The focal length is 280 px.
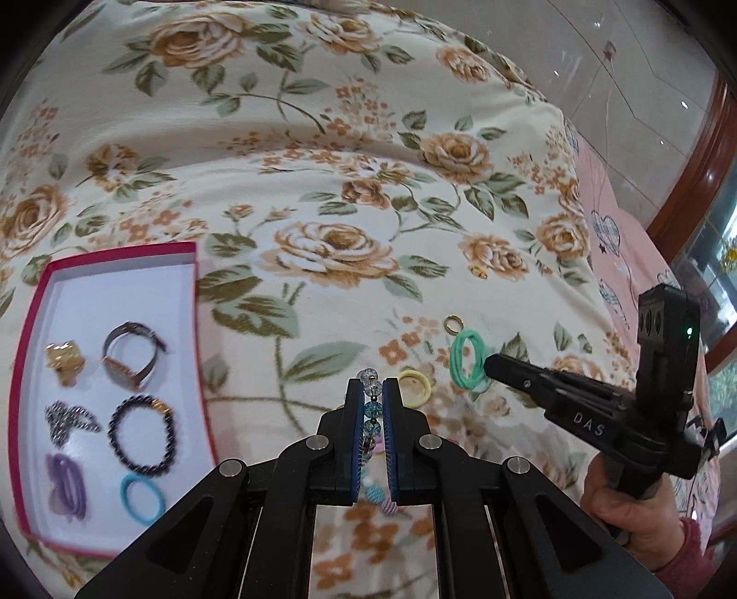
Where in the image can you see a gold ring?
(453,324)

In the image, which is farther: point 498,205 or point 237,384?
point 498,205

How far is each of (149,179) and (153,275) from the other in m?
0.22

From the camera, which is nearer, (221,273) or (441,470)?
(441,470)

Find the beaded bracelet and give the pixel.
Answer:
[371, 408]

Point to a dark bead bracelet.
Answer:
(142, 436)

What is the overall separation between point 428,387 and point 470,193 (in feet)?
1.58

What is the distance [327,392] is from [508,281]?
1.094 ft

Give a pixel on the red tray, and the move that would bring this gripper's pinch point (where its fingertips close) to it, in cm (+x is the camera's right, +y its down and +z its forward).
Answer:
[196,295], offset (-17.7, -5.5, 11.4)

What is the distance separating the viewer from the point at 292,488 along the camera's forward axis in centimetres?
5.5

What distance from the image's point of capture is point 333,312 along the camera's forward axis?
28.0cm

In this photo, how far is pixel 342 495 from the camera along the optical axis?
61mm

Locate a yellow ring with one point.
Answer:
(415,388)

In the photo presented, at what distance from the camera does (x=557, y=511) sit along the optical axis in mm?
43

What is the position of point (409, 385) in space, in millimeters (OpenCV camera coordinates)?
(33, 64, 255)

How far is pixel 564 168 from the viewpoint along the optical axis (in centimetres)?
52.9

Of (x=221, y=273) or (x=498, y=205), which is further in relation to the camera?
(x=498, y=205)

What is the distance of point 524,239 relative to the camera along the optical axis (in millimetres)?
559

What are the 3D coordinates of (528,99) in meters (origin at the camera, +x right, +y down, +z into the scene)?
(0.435, -0.610, 0.534)

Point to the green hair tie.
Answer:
(466, 357)

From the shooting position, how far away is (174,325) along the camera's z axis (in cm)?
21.8

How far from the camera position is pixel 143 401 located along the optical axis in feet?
0.53

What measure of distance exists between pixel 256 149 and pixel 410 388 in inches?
17.52
